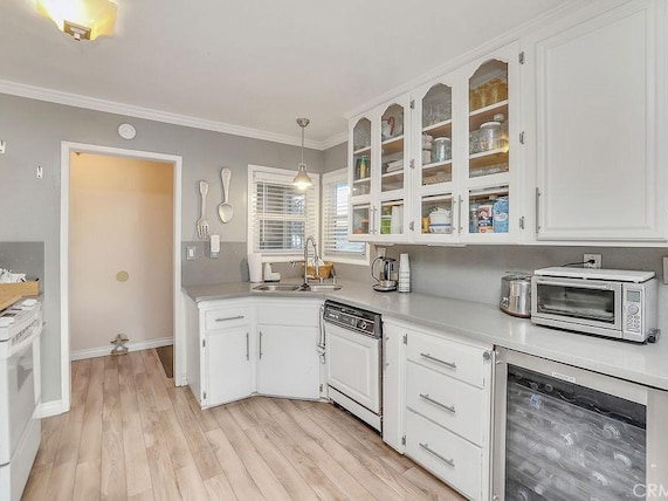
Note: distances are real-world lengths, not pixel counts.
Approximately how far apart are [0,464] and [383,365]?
1.87m

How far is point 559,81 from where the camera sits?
159cm

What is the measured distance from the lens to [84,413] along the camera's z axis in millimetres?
2585

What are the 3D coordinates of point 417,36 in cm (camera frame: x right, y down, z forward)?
(45, -115, 184)

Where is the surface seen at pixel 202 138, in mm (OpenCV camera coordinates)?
(-1200, -1027, 3187)

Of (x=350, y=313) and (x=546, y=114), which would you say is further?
(x=350, y=313)

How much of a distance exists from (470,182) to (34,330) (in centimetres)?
259

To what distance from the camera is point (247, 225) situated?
135 inches

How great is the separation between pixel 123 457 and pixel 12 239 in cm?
169

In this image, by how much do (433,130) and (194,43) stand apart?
4.93 ft

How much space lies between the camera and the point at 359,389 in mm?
2372

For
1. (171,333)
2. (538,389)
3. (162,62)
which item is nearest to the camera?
(538,389)

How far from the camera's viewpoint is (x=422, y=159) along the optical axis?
2313 millimetres

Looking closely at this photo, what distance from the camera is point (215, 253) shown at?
3243mm

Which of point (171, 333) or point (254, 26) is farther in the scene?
point (171, 333)

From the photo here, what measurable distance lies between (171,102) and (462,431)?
2997mm

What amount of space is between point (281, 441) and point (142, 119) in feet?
8.98

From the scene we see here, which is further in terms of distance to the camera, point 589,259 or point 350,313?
point 350,313

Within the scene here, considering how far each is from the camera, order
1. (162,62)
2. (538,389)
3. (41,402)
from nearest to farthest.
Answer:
(538,389), (162,62), (41,402)

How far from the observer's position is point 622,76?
54.9 inches

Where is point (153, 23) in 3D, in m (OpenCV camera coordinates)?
(-0.90, -1.14, 1.75)

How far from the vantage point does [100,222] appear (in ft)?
12.5

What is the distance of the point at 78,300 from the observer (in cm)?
375
